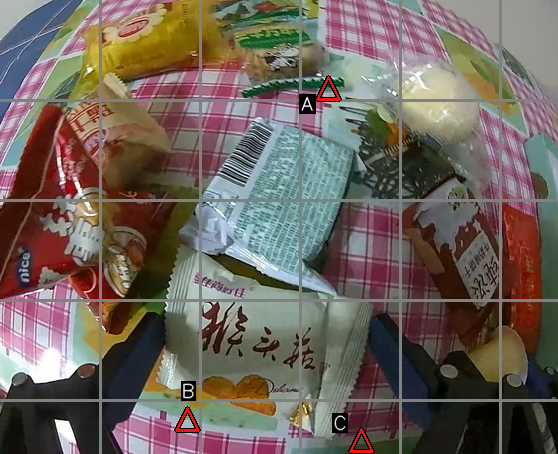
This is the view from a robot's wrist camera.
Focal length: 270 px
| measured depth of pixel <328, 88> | 156 mm |
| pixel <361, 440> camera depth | 102 mm |
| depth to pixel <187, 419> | 97 mm |
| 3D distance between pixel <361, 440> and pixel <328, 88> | 211 mm |
